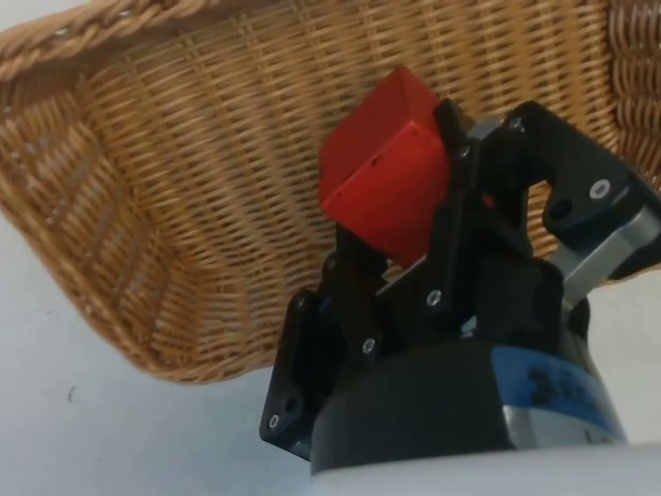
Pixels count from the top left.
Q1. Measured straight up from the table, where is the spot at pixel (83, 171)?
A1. About 3.1 cm.

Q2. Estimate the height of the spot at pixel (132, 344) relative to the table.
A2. About 6.0 cm.

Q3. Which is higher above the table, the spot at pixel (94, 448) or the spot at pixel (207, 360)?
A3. The spot at pixel (207, 360).

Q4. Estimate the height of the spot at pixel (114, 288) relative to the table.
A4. About 4.8 cm.

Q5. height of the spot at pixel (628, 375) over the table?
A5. About 0.0 cm.

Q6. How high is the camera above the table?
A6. About 29.6 cm.

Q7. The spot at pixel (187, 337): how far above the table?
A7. About 3.8 cm.

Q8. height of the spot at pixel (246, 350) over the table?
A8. About 4.9 cm.

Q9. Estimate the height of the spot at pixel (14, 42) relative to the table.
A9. About 6.8 cm.

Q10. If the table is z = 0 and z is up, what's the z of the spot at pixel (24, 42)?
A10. About 6.7 cm.

